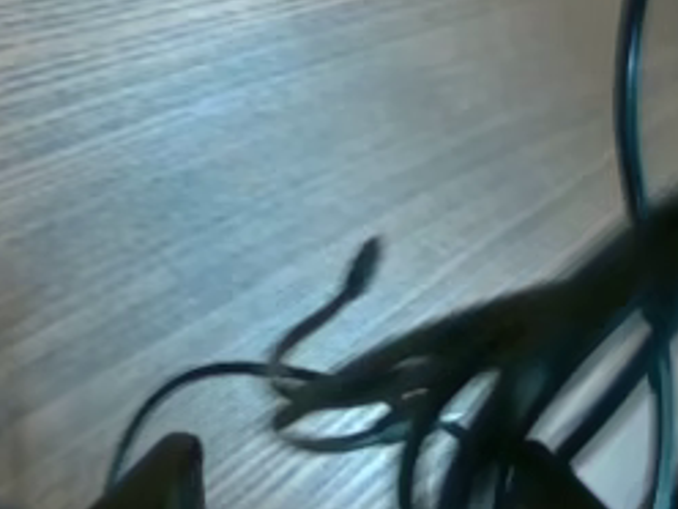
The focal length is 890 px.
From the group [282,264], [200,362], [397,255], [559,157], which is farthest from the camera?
[559,157]

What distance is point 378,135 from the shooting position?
0.340 meters

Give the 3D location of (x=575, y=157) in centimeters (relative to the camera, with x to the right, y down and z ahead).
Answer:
(12.3, -5.1, 45.4)

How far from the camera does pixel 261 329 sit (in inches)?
11.87

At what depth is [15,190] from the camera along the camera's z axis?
23.6 cm

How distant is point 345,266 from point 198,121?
0.084 meters

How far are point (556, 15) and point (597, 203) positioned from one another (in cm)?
10.5

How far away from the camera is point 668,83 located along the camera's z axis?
21.01 inches

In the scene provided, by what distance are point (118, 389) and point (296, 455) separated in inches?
3.13

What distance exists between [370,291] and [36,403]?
13.7 centimetres

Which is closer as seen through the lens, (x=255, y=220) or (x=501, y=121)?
(x=255, y=220)

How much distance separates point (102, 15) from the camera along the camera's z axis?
0.251 metres

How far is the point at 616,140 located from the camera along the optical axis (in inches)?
19.01

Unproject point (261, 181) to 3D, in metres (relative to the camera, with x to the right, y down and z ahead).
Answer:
(-0.026, -0.025, 0.298)

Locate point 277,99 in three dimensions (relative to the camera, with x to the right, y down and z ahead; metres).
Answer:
(-0.021, -0.053, 0.302)

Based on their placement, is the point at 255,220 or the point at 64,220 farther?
the point at 255,220

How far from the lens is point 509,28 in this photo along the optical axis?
40.5cm

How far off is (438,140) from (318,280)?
0.088 meters

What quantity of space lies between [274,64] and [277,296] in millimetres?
79

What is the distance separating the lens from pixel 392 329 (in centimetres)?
35.2

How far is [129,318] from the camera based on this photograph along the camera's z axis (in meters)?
0.265

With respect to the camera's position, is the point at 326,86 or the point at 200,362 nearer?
the point at 200,362

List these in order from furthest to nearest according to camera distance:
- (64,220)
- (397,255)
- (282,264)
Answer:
(397,255)
(282,264)
(64,220)
